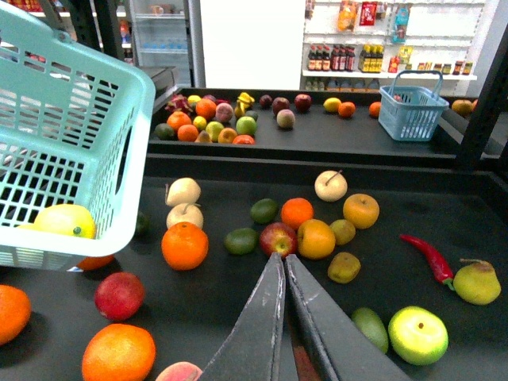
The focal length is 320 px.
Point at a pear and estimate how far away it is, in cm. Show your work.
Location: (476, 282)
Opposite edges: (460, 296), (494, 271)
Size in the image = sqrt((494 - 460)^2 + (296 - 271)^2) = 42 px
Actual size ≈ 7.3 cm
Depth = focal length * actual size / size in the image = 320 * 7.3 / 42 = 55.6 cm
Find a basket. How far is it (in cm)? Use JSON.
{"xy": [79, 120], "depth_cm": 48.5}
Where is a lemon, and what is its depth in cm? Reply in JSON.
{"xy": [64, 221], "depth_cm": 37.8}
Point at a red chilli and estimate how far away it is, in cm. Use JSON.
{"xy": [428, 255], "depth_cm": 68.1}
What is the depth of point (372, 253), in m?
0.703
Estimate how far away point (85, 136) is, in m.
0.520
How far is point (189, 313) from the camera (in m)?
0.577
